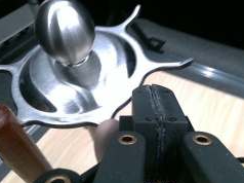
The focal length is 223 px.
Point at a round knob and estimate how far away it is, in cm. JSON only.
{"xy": [65, 29], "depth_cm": 10.9}
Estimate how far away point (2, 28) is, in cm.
161.8
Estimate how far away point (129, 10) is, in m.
1.78
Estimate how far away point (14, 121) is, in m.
0.11
